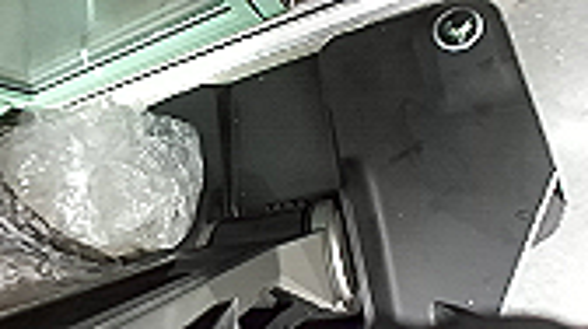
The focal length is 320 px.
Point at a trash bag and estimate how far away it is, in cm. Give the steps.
Pixel: (99, 162)
Edge pixels: (101, 103), (101, 250)
Span in the image = 250 - 103 = 147 px
Actual span ≈ 15.8 cm
Depth = focal length · actual span / span in the image = 320 · 15.8 / 147 = 34.4 cm
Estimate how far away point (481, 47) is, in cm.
37.3
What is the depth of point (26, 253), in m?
0.269
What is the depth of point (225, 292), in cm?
20.1
